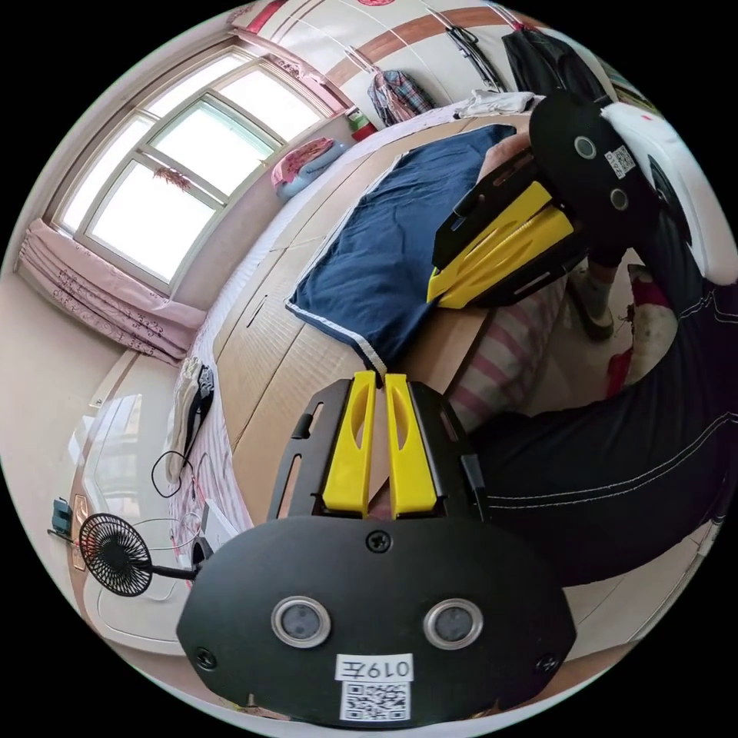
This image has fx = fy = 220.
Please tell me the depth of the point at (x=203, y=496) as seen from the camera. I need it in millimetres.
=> It's 503 millimetres away.
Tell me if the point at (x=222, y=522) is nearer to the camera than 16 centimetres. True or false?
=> false
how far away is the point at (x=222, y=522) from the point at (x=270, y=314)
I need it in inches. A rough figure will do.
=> It comes to 22 inches.
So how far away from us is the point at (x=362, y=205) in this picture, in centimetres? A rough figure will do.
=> The depth is 45 centimetres.
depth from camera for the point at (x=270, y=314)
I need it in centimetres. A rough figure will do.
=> About 57 centimetres from the camera.
